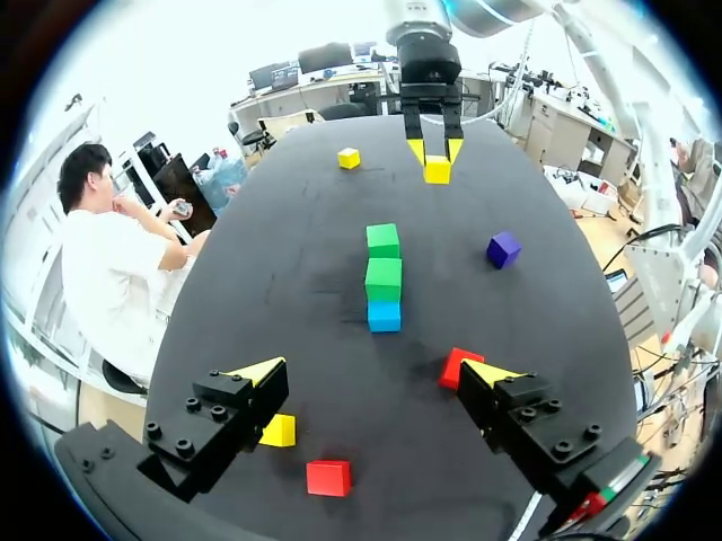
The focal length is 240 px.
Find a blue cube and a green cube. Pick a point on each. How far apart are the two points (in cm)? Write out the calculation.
Blue cube: pixel (385, 315), depth ≈ 21.8 cm
Green cube: pixel (385, 269), depth ≈ 21.2 cm
Difference in the image plane ≈ 4.2 cm
Depth difference = 21.8 − 21.2 = 0.6 cm
Distance = √(difference in the image plane² + depth difference²) = √(4.2² + 0.6²) = 4.2 cm
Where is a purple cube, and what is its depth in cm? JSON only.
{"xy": [502, 253], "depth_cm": 25.1}
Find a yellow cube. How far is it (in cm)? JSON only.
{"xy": [350, 158], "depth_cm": 41.7}
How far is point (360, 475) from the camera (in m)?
0.157
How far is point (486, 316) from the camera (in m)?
0.235
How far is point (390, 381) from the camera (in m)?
0.209
